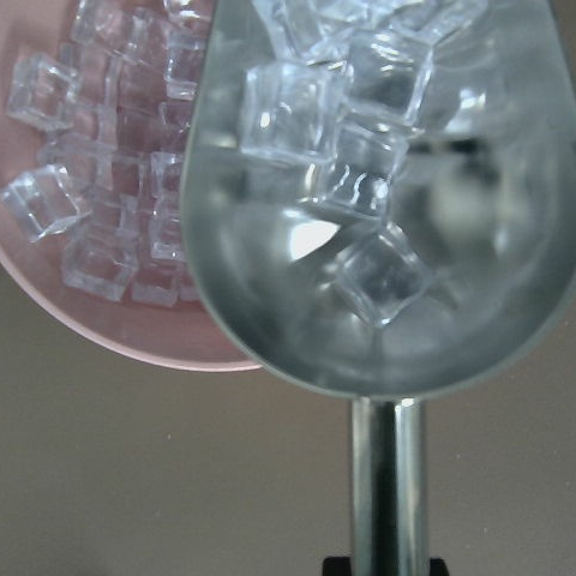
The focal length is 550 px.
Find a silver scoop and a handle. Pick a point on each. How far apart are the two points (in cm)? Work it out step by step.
Silver scoop: pixel (487, 219), depth: about 12.9 cm
Handle: pixel (387, 429), depth: about 10.8 cm
Difference in the image plane: about 5.0 cm
Depth difference = 12.9 - 10.8 = 2.1 cm
Straight-line distance = sqrt(difference in the image plane^2 + depth difference^2) = sqrt(5.0^2 + 2.1^2) = 5.4 cm
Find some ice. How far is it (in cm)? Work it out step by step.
Pixel: (45, 87)
Edge pixels: (36, 128), (51, 57)
Size in pixels = sqrt((51 - 36)^2 + (128 - 57)^2) = 73 px
True size: about 3.3 cm
Distance from the camera = focal length * true size / size in pixels = 550 * 3.3 / 73 = 24.9 cm
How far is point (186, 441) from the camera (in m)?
0.28
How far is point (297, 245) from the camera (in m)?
0.13
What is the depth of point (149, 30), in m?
0.26
